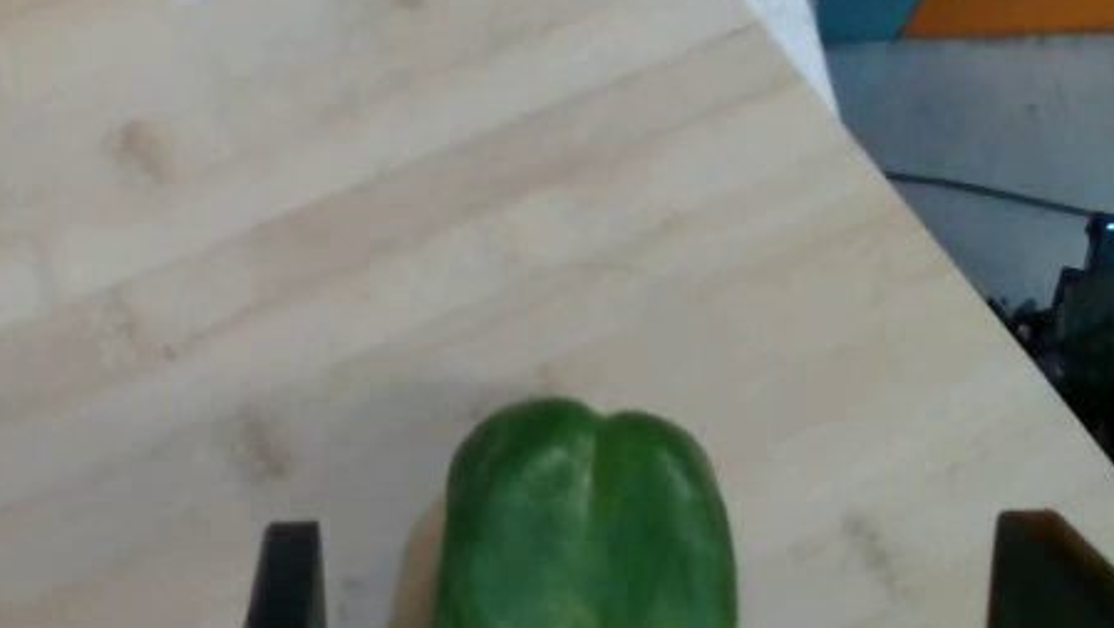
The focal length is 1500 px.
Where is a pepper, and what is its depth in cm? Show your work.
Location: (591, 596)
Edge pixels: (434, 590), (738, 620)
Apparent span = √((738 - 434)² + (620 - 590)²) = 305 px
True span ≈ 6.3 cm
Distance from the camera = focal length · true span / apparent span = 1500 · 6.3 / 305 = 31.0 cm
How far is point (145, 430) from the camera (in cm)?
38.9
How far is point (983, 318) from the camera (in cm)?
41.3
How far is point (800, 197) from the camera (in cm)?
42.9
